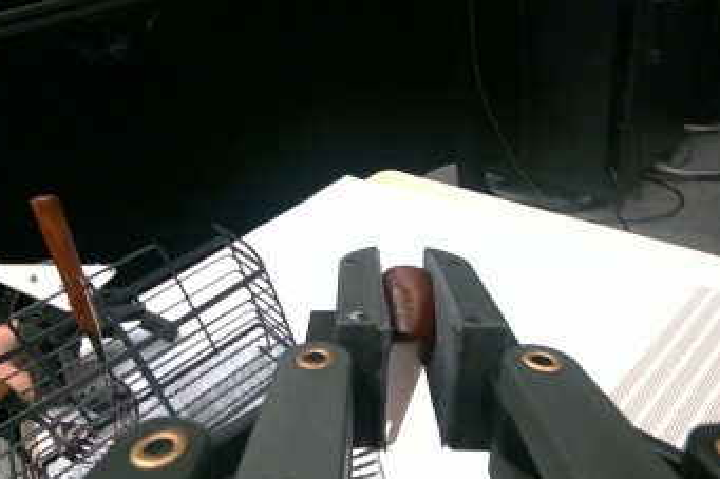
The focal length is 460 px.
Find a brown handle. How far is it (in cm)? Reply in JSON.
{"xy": [45, 203], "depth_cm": 29.5}
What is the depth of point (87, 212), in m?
0.998
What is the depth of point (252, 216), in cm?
125.9
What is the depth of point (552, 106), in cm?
151.9
